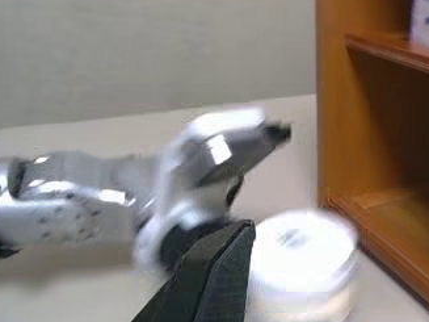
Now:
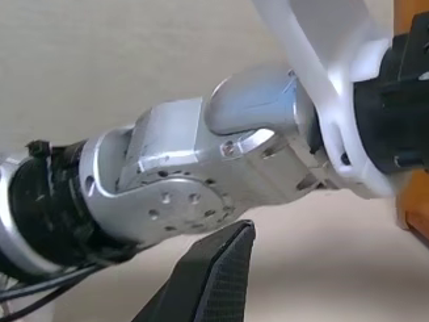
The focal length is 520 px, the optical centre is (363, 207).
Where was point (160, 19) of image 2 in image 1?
[73, 1]
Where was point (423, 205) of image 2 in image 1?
[342, 198]
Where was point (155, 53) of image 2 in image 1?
[68, 37]
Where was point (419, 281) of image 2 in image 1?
hidden
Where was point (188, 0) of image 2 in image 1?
out of view
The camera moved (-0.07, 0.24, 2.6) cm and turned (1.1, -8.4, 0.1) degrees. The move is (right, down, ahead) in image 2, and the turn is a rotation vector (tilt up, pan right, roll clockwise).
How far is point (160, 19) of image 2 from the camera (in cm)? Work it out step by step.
Match in image 1: (73, 1)
Lens distortion: too large to triangulate
Estimated depth ≈ 84.4 cm
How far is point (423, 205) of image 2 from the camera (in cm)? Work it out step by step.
Match in image 1: (342, 198)
Lens distortion: small
Corrected for the turn = (342, 198) rotated by (-1.1, 8.4, -0.1) degrees = (418, 208)
Disparity in x = 418 - 423 = -5 px, too small to triangulate
Estimated depth ≈ 38.4 cm
